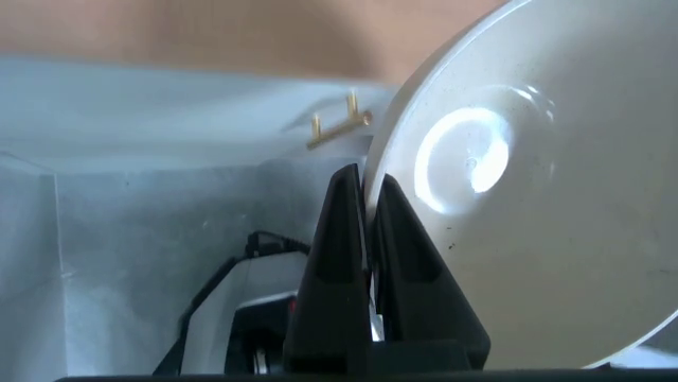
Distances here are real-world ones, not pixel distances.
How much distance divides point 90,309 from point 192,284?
22.0cm

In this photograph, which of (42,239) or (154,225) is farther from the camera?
(154,225)

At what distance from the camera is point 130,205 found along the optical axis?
32.04 inches

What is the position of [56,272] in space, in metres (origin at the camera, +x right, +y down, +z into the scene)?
(-0.603, 0.167, 0.731)

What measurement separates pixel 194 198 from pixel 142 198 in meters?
0.117

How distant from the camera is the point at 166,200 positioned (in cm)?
85.0

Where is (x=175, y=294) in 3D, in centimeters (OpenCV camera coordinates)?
(-40.8, 25.1, 86.1)

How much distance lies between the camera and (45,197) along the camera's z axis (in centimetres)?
68.6

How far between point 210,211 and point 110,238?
9.00 inches

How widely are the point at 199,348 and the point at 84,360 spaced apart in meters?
0.349

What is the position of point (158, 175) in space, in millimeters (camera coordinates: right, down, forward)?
(-442, -47, 847)

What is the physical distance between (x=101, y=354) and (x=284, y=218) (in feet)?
1.769

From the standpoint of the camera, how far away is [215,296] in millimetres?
686

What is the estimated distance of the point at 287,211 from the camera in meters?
0.993

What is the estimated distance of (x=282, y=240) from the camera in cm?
77.7

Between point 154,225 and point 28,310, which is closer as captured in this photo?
point 28,310

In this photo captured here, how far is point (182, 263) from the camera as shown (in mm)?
867

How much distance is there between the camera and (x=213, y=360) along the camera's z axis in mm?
641

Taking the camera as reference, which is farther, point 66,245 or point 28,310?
point 66,245

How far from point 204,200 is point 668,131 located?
0.892 m

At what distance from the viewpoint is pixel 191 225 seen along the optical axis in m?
0.876
